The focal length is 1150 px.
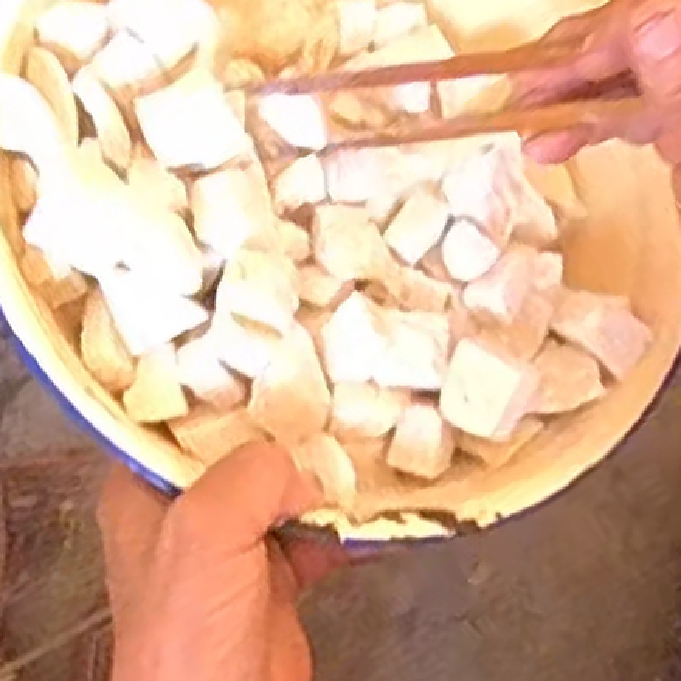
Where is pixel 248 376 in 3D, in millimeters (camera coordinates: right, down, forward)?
(-29, 11, 367)

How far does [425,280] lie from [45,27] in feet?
0.51

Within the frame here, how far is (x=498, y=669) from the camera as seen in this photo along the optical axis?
795 millimetres

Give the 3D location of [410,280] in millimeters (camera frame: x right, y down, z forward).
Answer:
(24, -21, 401)

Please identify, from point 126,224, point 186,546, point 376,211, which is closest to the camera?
point 186,546

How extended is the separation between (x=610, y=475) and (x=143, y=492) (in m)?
0.51

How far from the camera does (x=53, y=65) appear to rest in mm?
378

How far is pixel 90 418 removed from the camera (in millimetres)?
344

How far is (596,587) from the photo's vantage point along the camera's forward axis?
2.609 ft

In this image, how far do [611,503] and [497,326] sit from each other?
43.1cm

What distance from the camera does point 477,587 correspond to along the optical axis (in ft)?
2.64

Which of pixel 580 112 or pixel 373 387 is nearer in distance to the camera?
pixel 580 112

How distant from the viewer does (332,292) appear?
1.288 ft

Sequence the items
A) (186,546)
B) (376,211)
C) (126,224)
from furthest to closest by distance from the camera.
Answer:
(376,211)
(126,224)
(186,546)

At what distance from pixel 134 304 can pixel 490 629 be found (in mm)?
506

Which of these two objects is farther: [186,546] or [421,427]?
[421,427]

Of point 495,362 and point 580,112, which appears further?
point 495,362

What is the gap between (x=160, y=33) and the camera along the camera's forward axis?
15.48 inches

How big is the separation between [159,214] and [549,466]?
0.15 metres

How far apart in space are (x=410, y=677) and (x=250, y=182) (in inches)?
19.66

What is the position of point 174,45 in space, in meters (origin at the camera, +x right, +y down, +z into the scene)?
(-0.058, -0.103, 0.394)

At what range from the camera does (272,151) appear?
0.41 m

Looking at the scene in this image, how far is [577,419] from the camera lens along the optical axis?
1.305 feet
